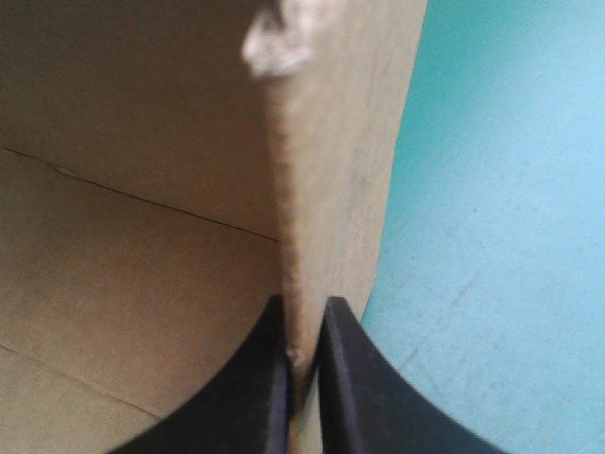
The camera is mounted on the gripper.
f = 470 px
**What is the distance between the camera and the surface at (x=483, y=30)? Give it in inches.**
Approximately 13.8 in.

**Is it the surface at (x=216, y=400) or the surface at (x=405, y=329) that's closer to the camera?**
The surface at (x=216, y=400).

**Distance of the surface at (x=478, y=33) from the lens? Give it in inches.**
Approximately 13.8 in.

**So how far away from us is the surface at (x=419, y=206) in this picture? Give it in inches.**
Approximately 11.0 in.

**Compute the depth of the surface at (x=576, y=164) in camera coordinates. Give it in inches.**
Approximately 11.3 in.

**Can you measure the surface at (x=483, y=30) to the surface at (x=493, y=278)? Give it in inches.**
Approximately 7.8 in.

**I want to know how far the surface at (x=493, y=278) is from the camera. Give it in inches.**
Approximately 10.0 in.

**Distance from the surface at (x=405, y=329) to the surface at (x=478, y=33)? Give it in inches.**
Approximately 9.2 in.

